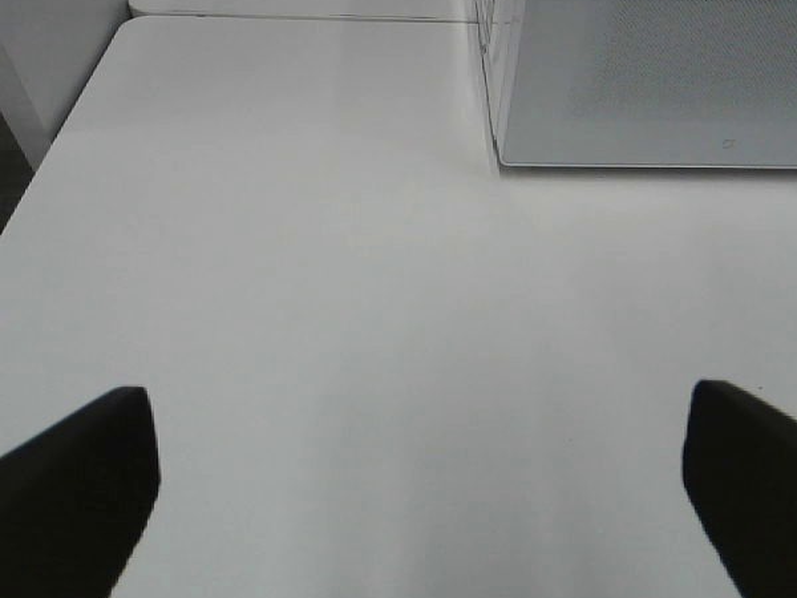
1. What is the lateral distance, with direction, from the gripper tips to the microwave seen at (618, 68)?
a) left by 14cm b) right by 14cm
b
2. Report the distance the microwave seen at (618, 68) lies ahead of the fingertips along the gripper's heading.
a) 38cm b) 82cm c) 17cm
a
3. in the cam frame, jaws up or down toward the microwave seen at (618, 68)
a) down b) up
b
